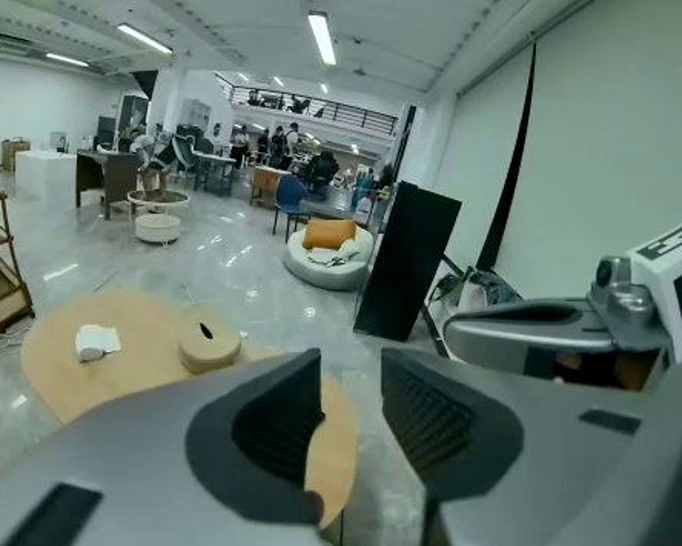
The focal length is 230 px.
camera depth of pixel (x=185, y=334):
54 cm.
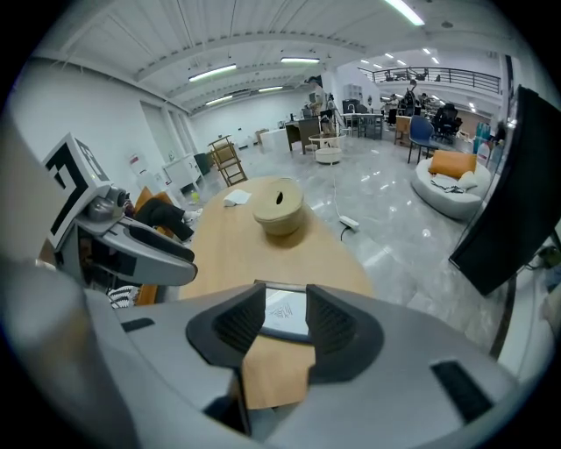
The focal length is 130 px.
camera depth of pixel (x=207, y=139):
472 cm.
